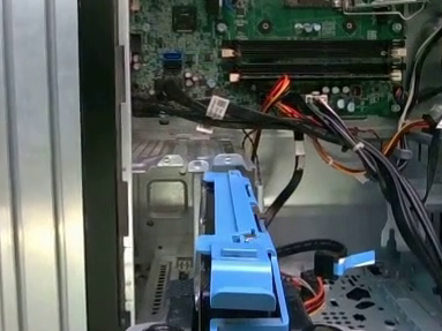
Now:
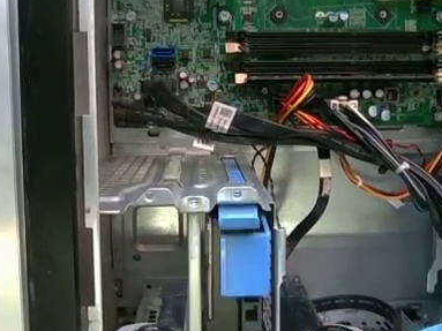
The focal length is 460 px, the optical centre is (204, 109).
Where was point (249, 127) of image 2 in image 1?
[240, 115]
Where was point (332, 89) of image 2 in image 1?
[308, 86]
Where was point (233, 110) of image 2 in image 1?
[227, 101]
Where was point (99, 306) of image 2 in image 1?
[131, 236]
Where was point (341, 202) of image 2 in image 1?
[317, 178]
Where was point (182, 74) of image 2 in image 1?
[187, 74]
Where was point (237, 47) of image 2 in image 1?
[231, 53]
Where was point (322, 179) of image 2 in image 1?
[297, 156]
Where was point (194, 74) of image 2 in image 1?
[197, 74]
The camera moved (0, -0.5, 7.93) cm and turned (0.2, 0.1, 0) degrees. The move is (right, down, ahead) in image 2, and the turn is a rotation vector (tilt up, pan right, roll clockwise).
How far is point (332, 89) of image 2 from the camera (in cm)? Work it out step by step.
In image 1: (308, 86)
Lens distortion: small
With the camera's turn undone = (308, 86) rotated by (-0.2, -0.1, 0) degrees = (307, 88)
Shift in x = 307 − 332 = -25 px
Pixels from centre = 307 − 204 = 103 px
Depth = (focal length × move right − pixels from centre × move ahead) / shift = (460 × 0 − 103 × 7.93) / (-25) = (0 − 816.79) / (-25) = -816.79 / (-25) = 32.7 cm
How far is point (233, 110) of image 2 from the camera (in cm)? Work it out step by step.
In image 1: (227, 101)
Lens distortion: small
With the camera's turn undone = (227, 101) rotated by (-0.2, -0.1, 0) degrees = (226, 103)
Shift in x = 226 − 233 = -7 px, too small to triangulate
Estimated depth ≈ 25.1 cm
